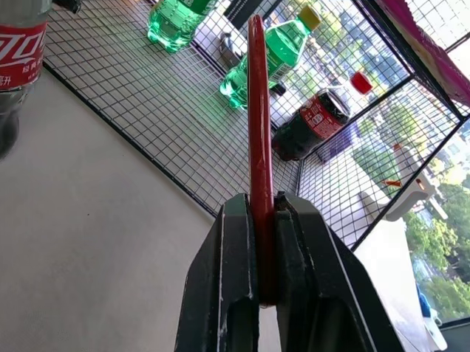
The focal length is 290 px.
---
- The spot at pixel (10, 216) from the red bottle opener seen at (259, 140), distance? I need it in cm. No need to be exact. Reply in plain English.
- My estimate is 15 centimetres.
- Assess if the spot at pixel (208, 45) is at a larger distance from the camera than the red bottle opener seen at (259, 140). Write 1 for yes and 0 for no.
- 1
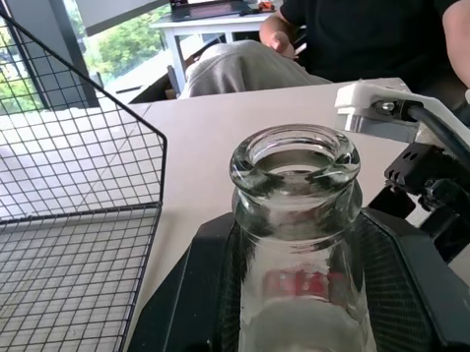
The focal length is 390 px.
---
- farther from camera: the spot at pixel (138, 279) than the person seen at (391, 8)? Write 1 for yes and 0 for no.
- 0
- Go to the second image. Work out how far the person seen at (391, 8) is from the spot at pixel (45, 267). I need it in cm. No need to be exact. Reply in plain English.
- They're about 88 centimetres apart.
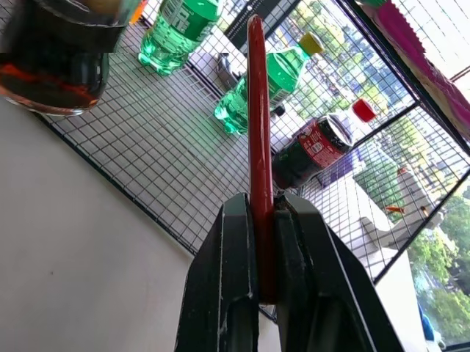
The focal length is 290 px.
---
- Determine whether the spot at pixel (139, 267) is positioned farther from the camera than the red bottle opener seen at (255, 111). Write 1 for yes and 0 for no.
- 1
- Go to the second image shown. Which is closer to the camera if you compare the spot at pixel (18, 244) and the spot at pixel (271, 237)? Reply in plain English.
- The spot at pixel (271, 237) sits closer.
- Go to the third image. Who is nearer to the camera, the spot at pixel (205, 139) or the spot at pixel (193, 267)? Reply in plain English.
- Looks like the spot at pixel (193, 267).
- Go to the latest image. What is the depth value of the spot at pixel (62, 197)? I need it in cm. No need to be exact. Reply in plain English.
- Estimated at 20 centimetres.
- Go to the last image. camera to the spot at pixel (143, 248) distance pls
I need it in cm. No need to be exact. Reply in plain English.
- 22 centimetres.
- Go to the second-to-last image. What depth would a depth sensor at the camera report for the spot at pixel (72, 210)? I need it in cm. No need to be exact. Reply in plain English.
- Around 39 centimetres.
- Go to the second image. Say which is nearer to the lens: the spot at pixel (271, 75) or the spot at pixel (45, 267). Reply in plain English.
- The spot at pixel (45, 267), it seems.
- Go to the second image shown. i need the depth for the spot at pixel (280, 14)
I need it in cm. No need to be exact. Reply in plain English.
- I'd estimate 120 centimetres.
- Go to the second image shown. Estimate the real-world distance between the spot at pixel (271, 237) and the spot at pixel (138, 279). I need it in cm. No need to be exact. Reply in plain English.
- That's roughly 24 centimetres.
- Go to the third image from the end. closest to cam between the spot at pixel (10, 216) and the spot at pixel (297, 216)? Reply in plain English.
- It looks like the spot at pixel (297, 216) is nearer.
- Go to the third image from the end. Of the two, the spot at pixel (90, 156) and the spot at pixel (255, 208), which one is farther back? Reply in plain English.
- The spot at pixel (90, 156), by depth.
